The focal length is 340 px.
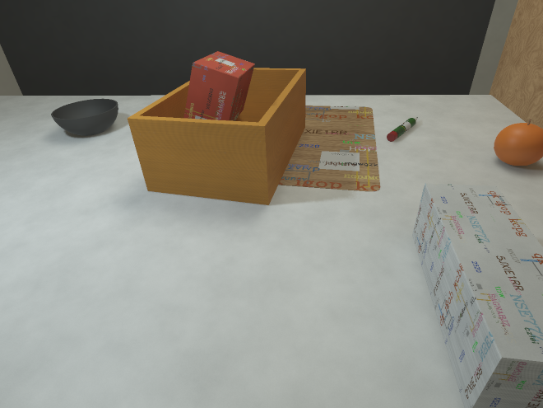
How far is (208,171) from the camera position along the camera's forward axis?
48.7 cm

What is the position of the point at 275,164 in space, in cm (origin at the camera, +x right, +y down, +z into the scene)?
(0.5, -5.9, 50.3)

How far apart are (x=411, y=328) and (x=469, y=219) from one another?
0.381 feet

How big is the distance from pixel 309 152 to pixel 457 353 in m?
0.421

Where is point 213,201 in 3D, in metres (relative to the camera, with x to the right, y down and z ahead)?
(-0.087, -0.004, 0.508)

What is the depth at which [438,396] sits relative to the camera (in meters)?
0.269

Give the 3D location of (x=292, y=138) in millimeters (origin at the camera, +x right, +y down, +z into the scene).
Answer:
(37, -117, 608)

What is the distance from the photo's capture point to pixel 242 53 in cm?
105.8

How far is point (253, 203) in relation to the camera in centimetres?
49.8

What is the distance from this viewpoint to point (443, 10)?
92.4 cm

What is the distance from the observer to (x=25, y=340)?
32.3 centimetres

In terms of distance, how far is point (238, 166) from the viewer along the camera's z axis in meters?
0.470

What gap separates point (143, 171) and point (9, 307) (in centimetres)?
24.2

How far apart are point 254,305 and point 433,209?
0.207 meters

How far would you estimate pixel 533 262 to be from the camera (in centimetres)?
27.9

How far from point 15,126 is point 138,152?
54.1 centimetres

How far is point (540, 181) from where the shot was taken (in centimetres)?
51.8

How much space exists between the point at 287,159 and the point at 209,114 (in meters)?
0.162
